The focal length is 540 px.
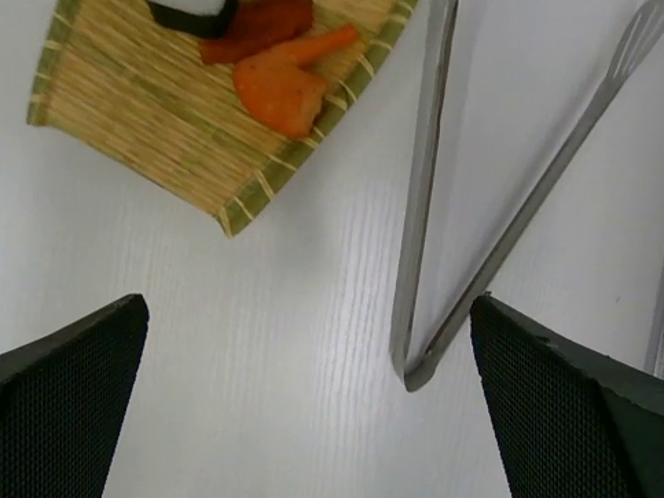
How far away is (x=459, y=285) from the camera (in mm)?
330

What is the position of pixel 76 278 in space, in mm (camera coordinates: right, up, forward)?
(-148, -17, 308)

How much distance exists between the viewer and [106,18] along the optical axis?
0.909 feet

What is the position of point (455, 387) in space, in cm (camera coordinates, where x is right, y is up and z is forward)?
(7.6, -8.5, 33.7)

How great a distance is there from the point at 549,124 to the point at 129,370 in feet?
0.930

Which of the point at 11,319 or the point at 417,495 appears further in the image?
the point at 417,495

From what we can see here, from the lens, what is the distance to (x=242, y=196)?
0.933ft

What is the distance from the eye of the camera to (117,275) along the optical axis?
31.0cm

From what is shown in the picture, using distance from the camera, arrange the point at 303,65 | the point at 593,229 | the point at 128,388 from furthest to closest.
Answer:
the point at 593,229
the point at 303,65
the point at 128,388

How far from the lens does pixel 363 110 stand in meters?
0.314

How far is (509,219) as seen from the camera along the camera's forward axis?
32.9 cm

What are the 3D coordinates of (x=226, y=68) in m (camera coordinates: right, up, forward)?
(-0.059, 0.101, 0.294)

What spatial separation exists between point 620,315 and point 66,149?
1.147 ft

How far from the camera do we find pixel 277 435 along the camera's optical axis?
0.330 m

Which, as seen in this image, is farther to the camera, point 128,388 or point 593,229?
point 593,229

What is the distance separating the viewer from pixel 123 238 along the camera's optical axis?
308 millimetres

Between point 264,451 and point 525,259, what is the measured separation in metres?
0.198

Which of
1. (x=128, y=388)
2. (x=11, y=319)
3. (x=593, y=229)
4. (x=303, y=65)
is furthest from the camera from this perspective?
(x=593, y=229)

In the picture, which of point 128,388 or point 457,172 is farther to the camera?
point 457,172

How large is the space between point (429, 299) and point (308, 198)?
9.5 centimetres

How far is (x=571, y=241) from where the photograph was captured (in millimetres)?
334

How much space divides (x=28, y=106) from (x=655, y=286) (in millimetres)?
381

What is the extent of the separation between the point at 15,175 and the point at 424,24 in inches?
9.89
